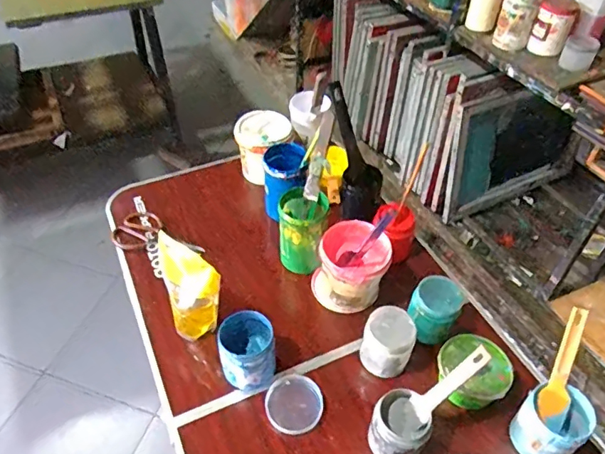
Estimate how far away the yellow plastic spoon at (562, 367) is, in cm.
73.5
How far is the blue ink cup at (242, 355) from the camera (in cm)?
83.2
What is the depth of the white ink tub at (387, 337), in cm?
84.2
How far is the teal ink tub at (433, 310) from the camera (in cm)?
87.4
